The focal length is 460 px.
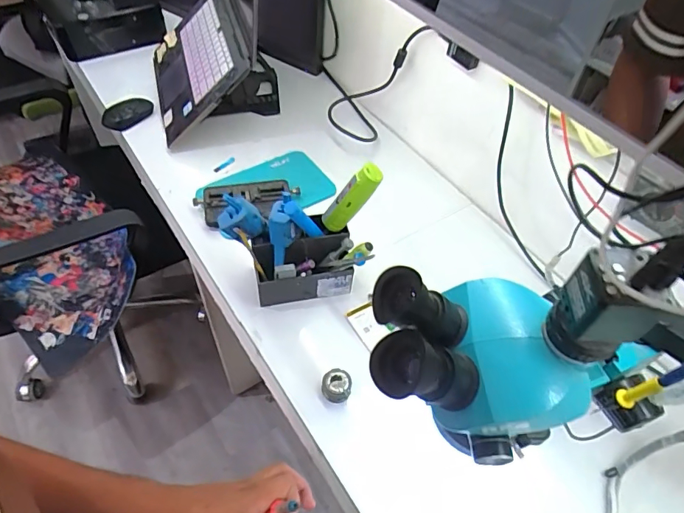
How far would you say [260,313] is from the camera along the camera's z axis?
2.249ft

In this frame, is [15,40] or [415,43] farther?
[15,40]

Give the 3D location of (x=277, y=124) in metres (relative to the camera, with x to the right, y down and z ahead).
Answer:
(-0.132, -0.270, 0.942)

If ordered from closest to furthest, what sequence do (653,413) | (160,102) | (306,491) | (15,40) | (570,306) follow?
(570,306), (653,413), (306,491), (160,102), (15,40)

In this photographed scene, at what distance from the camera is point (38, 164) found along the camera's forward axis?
1113 millimetres

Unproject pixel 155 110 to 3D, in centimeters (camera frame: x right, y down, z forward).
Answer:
(-36.3, -28.4, 89.5)

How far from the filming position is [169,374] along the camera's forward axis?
1398 mm

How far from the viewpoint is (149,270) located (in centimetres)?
103.2

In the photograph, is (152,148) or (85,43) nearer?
(152,148)

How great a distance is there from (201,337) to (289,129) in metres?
0.802

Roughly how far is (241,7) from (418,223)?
503mm

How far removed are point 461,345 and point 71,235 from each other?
0.731m

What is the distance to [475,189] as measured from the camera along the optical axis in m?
0.860

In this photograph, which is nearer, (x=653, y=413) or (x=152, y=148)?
(x=653, y=413)

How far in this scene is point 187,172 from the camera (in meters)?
0.809

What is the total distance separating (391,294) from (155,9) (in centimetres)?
92.4

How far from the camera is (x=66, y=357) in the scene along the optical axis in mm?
913

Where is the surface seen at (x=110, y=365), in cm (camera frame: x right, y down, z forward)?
(-67.6, 31.8, 134.9)

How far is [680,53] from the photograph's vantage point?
0.595 metres

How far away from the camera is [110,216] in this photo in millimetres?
869

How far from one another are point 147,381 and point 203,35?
0.996 m

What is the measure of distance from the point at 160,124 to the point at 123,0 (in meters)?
0.398

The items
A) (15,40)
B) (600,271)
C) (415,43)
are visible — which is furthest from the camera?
(15,40)
